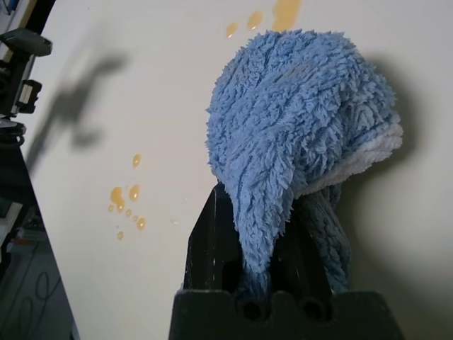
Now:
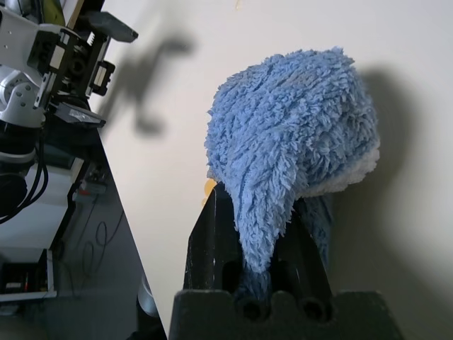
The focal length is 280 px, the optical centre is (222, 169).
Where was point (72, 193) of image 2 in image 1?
[7, 244]
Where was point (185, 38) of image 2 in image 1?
[116, 62]
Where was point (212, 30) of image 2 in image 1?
[137, 52]
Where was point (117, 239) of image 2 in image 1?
[62, 289]
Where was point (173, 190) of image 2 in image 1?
[106, 191]
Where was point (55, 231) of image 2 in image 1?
out of view
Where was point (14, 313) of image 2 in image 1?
out of view
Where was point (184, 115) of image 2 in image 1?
[115, 125]
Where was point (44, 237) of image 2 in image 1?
out of view
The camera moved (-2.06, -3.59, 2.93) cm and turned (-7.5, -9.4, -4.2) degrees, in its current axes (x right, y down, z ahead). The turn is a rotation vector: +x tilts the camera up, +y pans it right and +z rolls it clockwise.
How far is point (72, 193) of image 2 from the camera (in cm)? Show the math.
Match in image 1: (7, 244)
Lens distortion: small
Corrected for the turn = (7, 244) rotated by (7.5, 9.4, 4.2) degrees = (73, 188)
Shift in y = 188 − 193 = -5 px, too small to triangulate
Estimated depth ≈ 238.2 cm
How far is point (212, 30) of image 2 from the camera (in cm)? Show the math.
Match in image 1: (137, 52)
Lens distortion: small
Corrected for the turn = (137, 52) rotated by (7.5, 9.4, 4.2) degrees = (192, 7)
Shift in y = 7 − 30 = -23 px
Pixels from centre = 7 − 169 = -162 px
Depth = (focal length × move down − pixels from centre × move ahead) ÷ shift = (280 × (-3.59) − (-162) × 2.93) ÷ (-23) = (-1005.2 − (-474.66)) ÷ (-23) = -530.54 ÷ (-23) = 23.1 cm
